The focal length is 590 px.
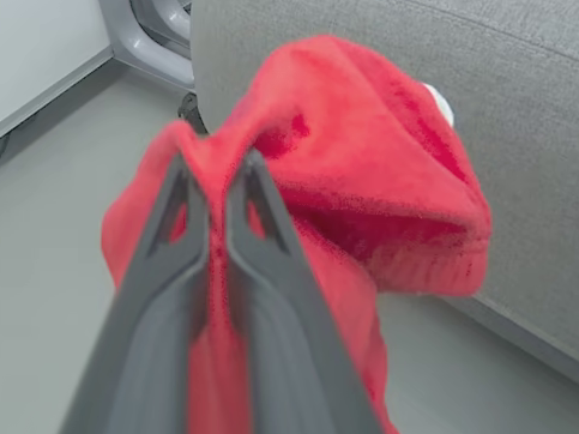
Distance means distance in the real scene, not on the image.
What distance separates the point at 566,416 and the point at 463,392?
8.5cm

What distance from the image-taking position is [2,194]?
0.73 meters

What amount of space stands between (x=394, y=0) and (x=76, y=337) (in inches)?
18.17

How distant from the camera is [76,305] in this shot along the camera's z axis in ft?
2.09

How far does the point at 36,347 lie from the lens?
610mm

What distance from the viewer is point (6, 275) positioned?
2.166ft

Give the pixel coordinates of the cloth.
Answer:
(353, 155)

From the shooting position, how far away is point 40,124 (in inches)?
31.65

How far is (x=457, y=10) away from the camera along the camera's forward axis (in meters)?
0.37

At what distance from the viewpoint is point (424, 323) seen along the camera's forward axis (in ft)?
2.03

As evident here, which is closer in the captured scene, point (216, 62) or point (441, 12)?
point (441, 12)

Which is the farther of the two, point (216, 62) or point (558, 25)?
point (216, 62)

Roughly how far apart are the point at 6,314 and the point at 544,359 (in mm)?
526

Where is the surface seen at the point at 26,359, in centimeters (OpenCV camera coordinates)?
(-26.8, 14.6, 60.2)

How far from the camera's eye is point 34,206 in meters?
0.72

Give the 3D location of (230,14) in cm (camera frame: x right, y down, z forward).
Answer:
(-4.8, -16.9, 47.1)

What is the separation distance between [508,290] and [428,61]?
0.18 meters
